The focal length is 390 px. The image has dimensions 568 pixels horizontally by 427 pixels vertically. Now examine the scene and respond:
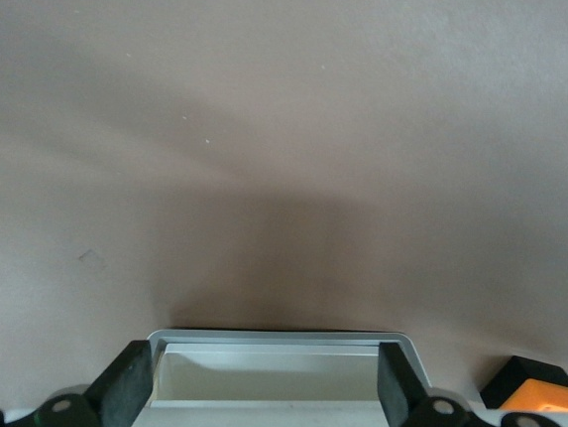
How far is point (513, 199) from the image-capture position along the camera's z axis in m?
0.343

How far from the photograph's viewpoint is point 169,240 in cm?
36.8

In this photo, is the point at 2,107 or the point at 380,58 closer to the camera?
the point at 380,58

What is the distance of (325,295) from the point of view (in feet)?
1.311

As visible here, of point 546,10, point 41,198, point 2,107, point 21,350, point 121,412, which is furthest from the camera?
point 21,350

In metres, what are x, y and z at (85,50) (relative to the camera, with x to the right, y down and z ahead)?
(-0.147, -0.121, 0.286)

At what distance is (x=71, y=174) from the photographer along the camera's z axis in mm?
335

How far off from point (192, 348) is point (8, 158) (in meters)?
0.245

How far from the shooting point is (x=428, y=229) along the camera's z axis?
1.180 ft

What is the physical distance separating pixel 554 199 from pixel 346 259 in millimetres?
196

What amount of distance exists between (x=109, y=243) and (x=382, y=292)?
0.906 ft

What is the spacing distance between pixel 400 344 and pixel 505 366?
0.479ft

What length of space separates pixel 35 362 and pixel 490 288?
0.522 metres

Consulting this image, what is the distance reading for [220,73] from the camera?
294 mm

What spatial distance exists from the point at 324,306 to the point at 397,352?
0.271 m

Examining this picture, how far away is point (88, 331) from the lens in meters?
0.426

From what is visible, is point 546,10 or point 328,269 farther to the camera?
point 328,269

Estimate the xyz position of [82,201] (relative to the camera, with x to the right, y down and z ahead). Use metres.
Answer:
(-0.182, -0.011, 0.348)

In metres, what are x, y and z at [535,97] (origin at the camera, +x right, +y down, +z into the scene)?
(0.199, -0.091, 0.300)

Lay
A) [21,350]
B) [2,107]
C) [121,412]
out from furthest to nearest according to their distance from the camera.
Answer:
[21,350], [2,107], [121,412]

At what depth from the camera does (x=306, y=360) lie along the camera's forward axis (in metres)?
0.409

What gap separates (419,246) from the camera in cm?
36.9

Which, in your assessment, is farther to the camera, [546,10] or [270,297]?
[270,297]
